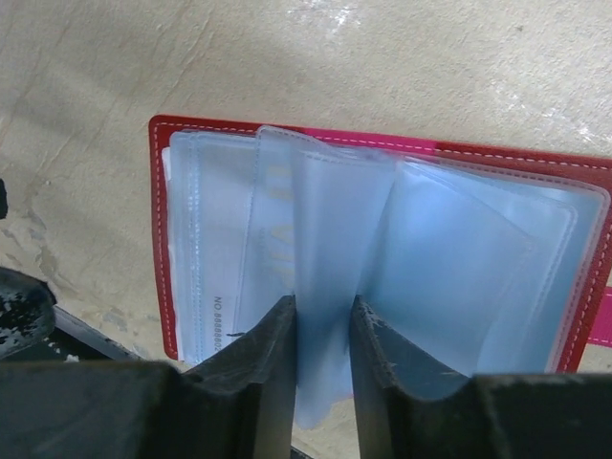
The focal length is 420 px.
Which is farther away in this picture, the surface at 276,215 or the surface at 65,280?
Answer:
the surface at 65,280
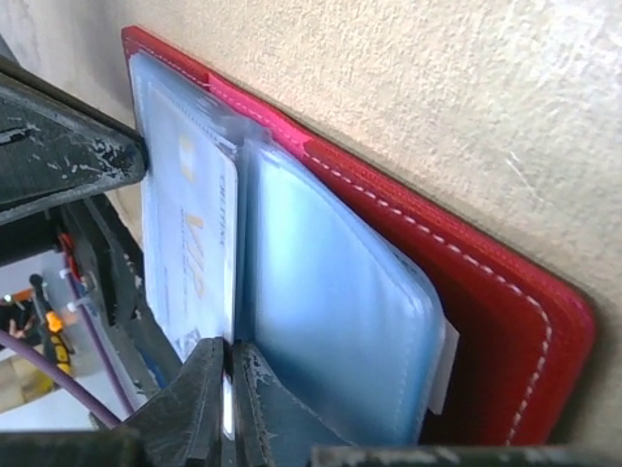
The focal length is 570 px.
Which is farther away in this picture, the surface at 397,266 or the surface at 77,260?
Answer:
the surface at 77,260
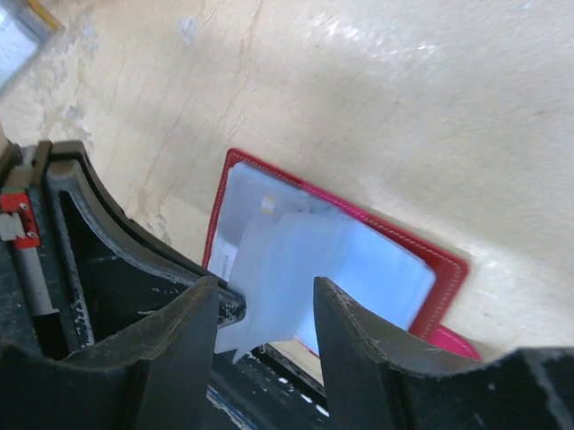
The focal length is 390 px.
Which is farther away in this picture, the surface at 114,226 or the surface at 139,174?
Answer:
the surface at 139,174
